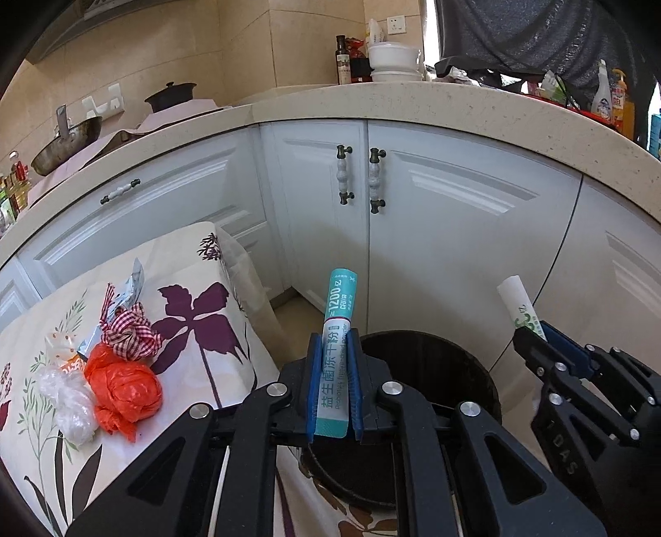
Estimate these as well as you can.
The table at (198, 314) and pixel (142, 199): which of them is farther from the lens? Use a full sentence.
Measured from the camera, the farther of the table at (198, 314) and pixel (142, 199) is pixel (142, 199).

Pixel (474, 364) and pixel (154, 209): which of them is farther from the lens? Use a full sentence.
Measured from the camera, the farther of pixel (474, 364) and pixel (154, 209) is pixel (154, 209).

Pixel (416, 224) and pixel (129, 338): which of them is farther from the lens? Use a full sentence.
Measured from the camera, the farther of pixel (416, 224) and pixel (129, 338) is pixel (416, 224).

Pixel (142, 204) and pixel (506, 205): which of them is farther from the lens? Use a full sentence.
Measured from the camera, the farther of pixel (142, 204) and pixel (506, 205) is pixel (142, 204).

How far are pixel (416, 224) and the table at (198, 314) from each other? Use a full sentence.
The 3D distance between pixel (416, 224) and the table at (198, 314) comes to 35.4 centimeters.

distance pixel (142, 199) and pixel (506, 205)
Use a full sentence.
Taking depth into account, pixel (142, 199) and pixel (506, 205) are 75.6 centimeters apart.

